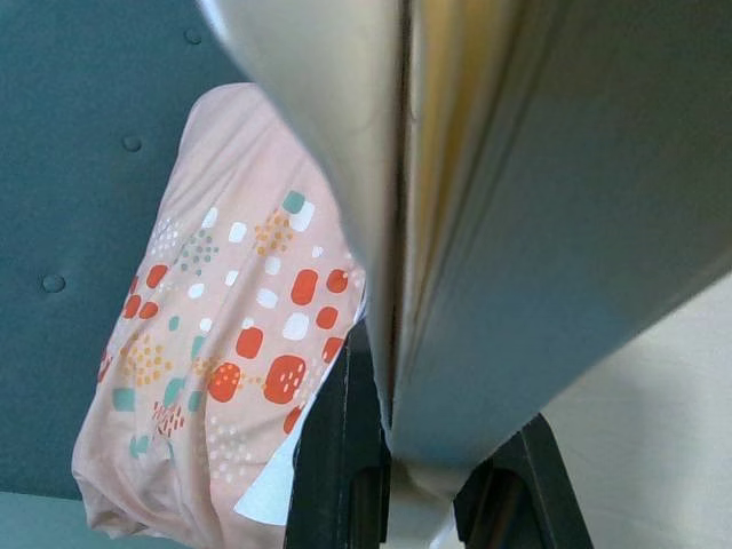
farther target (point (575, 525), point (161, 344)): Point (161, 344)
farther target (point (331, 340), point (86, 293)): Point (86, 293)
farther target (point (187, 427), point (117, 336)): Point (117, 336)
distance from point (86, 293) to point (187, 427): 10.7in
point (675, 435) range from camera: 9.9in
